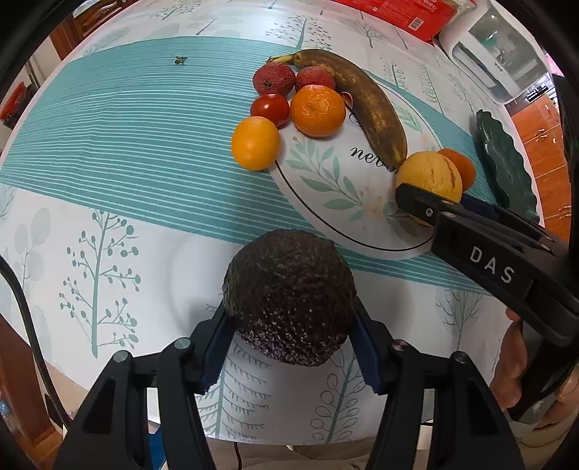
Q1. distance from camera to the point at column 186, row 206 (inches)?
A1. roughly 5.2 inches

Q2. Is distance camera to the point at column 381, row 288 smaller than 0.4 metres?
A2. yes

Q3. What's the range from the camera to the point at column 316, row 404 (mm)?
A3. roughly 125 millimetres

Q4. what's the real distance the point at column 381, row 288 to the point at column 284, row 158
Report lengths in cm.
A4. roughly 11.6 centimetres

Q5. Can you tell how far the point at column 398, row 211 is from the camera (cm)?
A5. roughly 16.1 centimetres

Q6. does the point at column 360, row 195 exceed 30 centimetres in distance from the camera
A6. no

